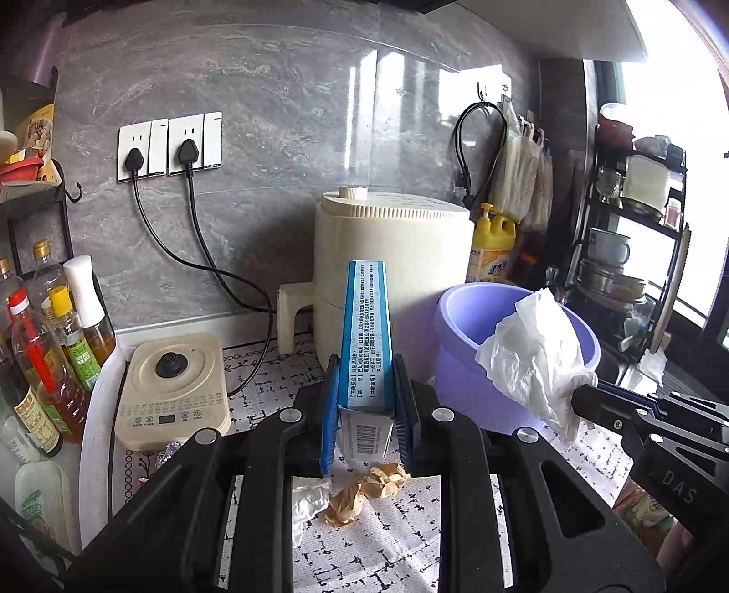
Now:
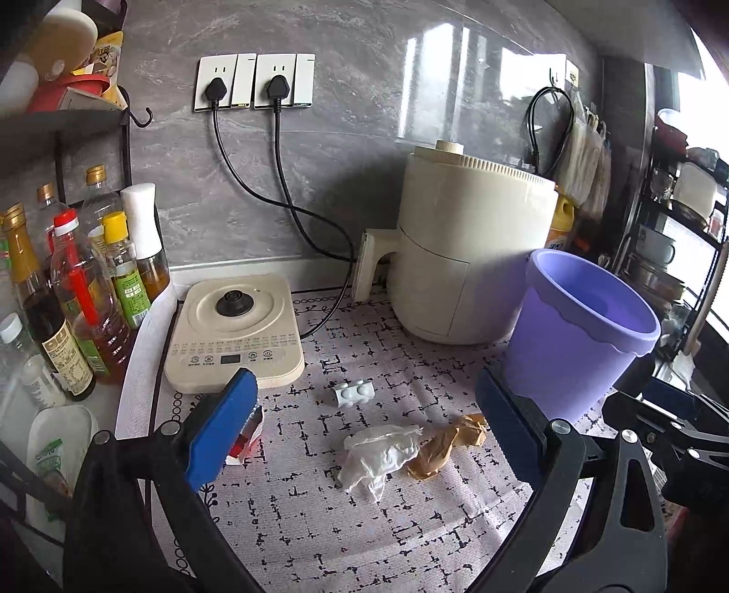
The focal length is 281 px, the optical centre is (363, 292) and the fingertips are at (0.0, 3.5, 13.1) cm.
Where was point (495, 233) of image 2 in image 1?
[402, 279]
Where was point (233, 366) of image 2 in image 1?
[169, 427]
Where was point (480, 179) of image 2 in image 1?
[379, 227]
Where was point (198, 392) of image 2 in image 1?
[144, 449]
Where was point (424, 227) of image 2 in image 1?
[329, 282]
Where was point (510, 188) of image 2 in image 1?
[413, 230]
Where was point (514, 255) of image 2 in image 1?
[426, 297]
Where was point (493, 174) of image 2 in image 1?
[392, 220]
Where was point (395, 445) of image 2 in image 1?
[306, 497]
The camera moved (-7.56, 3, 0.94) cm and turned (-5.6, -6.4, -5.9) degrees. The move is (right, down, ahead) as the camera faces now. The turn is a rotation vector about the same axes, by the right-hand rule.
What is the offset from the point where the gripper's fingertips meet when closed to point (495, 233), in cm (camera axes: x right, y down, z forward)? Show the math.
In image 1: (402, 279)
Lens distortion: too large to triangulate
Depth ≈ 29.3 cm
Right of the camera ≈ 15.1 cm
Down from the camera ≈ -6.8 cm
Offset = (right, down, depth) − fingertips = (15.1, -6.8, 29.3) − (0.0, 3.5, 13.1) = (15.1, -10.3, 16.2) cm
Is that point where the fingertips would close? no
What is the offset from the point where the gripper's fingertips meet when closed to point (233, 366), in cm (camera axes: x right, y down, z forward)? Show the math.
In image 1: (169, 427)
Lens distortion: too large to triangulate
Depth ≈ 28.0 cm
Right of the camera ≈ -14.4 cm
Down from the camera ≈ 8.3 cm
Offset = (right, down, depth) − fingertips = (-14.4, 8.3, 28.0) − (0.0, 3.5, 13.1) = (-14.4, 4.8, 14.9) cm
Is that point where the fingertips would close? no
